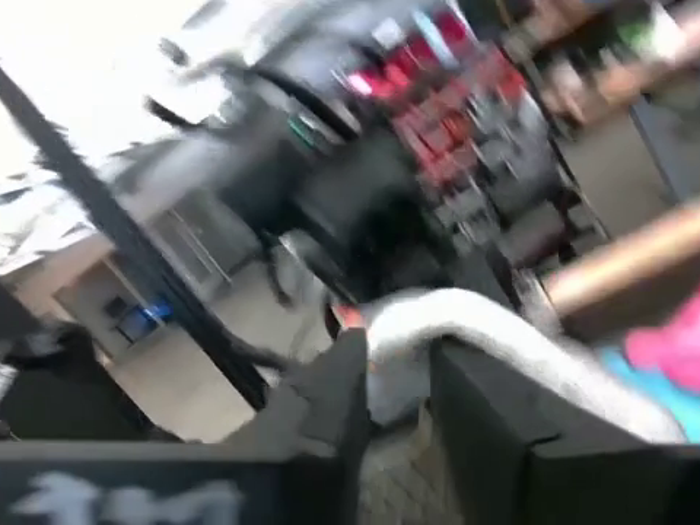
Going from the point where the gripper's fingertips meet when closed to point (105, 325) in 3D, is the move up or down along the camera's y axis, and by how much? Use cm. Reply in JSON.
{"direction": "down", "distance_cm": 62.4}

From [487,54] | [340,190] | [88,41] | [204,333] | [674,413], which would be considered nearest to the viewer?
[340,190]

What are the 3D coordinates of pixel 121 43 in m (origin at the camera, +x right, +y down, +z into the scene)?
(-1.765, -1.695, 3.620)

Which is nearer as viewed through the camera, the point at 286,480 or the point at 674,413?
the point at 286,480

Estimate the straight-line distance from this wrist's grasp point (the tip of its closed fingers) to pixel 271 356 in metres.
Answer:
0.64

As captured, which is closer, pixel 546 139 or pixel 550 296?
pixel 550 296

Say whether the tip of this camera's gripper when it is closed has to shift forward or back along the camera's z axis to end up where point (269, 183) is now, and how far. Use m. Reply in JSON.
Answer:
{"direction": "forward", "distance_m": 0.138}

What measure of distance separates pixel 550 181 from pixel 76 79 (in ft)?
11.48

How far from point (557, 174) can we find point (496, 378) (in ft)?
7.43

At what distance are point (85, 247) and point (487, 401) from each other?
5292 millimetres

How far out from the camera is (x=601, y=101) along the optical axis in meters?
1.89

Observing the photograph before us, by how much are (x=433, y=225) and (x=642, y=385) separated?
1.251 ft

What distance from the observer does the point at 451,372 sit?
90mm

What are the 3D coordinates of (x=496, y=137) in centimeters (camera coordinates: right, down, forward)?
(64.6, -55.0, 208.0)

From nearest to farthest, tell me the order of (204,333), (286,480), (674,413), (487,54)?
(286,480) → (674,413) → (204,333) → (487,54)

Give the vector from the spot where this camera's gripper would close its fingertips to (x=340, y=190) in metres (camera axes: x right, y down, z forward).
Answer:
(-0.015, -0.053, 0.117)

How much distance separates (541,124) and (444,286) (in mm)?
2090

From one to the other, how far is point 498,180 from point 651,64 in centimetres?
72.8

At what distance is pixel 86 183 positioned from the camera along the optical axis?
0.64 m

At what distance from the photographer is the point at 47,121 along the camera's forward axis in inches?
24.49

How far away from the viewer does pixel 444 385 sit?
0.10 m

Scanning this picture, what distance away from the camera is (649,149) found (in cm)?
219.0

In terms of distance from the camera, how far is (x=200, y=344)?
70.0 cm

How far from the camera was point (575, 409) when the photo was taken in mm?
67

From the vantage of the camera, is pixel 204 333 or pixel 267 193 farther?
pixel 204 333

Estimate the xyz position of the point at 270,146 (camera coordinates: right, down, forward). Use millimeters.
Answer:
(-41, -60, 244)

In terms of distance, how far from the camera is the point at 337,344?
0.09 meters
